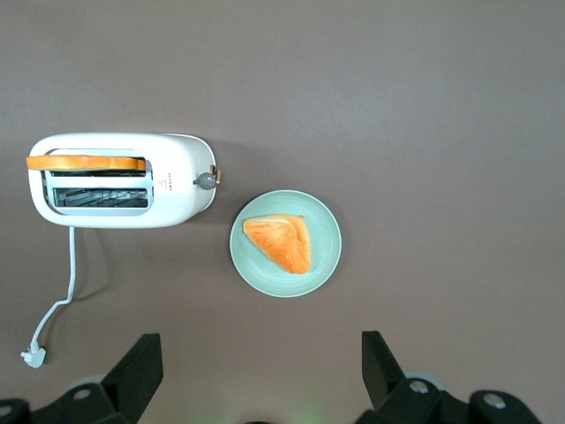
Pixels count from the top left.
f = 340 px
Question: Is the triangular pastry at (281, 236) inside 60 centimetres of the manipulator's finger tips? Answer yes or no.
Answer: yes

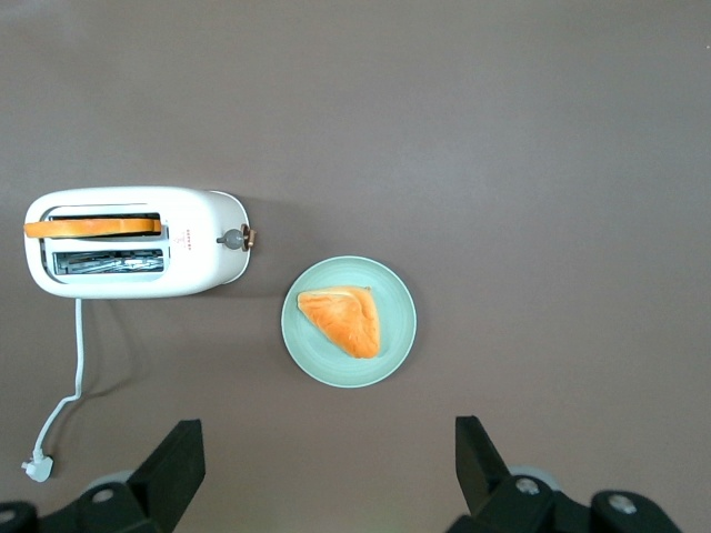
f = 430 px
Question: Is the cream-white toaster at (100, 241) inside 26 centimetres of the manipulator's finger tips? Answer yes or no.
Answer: no

